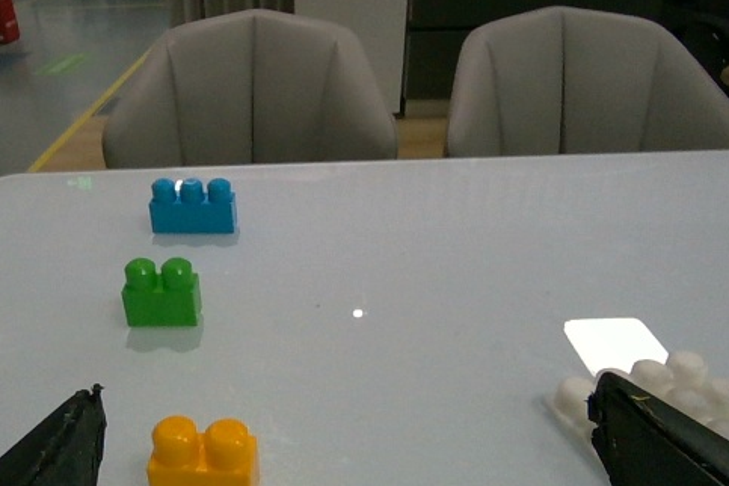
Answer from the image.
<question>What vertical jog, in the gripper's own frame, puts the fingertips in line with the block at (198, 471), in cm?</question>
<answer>Down 22.1 centimetres</answer>
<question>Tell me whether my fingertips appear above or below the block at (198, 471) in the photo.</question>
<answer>Above</answer>
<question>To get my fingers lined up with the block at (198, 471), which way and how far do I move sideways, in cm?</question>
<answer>Left 5.5 centimetres</answer>
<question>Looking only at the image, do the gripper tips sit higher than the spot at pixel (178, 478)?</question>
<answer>Yes</answer>
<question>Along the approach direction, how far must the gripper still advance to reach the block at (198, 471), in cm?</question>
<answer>16.7 centimetres</answer>
